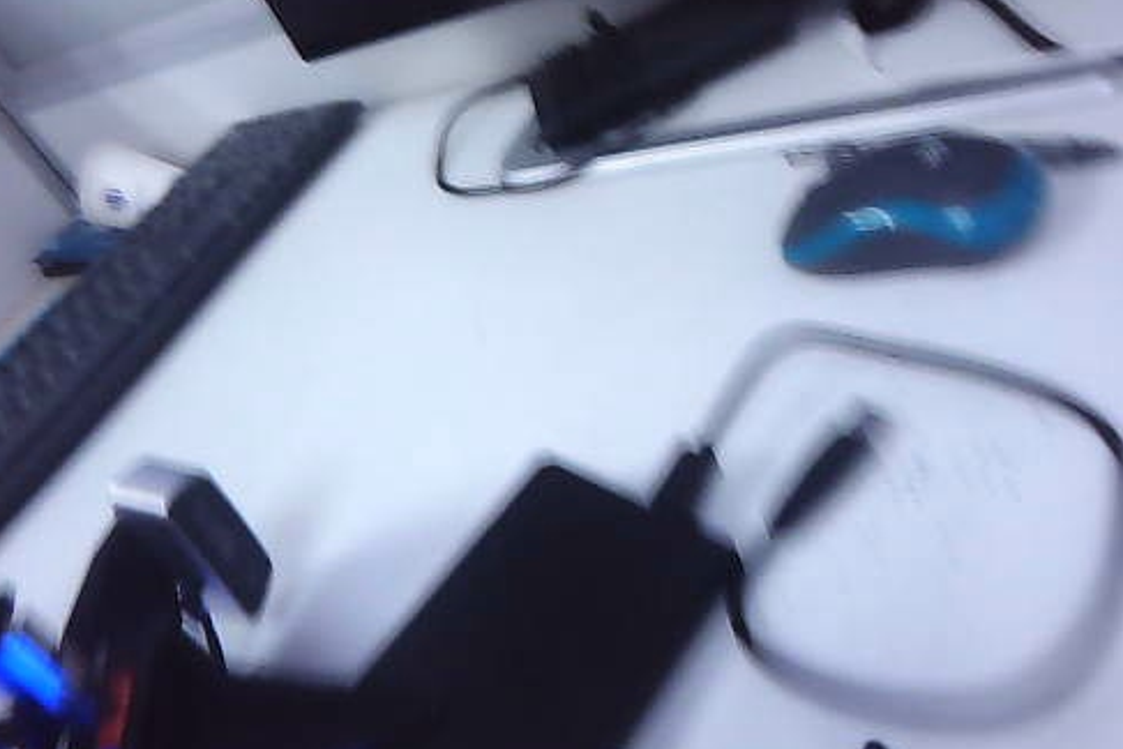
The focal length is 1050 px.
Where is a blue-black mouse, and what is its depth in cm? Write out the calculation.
Location: (948, 199)
Edges: (796, 211), (1044, 192)
Span in pixels = sqrt((1044 - 796)^2 + (211 - 192)^2) = 249 px
Real span ≈ 8.7 cm
Depth = focal length * real span / span in pixels = 1050 * 8.7 / 249 = 36.7 cm
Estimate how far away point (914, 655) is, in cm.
28.3
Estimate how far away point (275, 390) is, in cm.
53.3
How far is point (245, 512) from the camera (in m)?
0.47
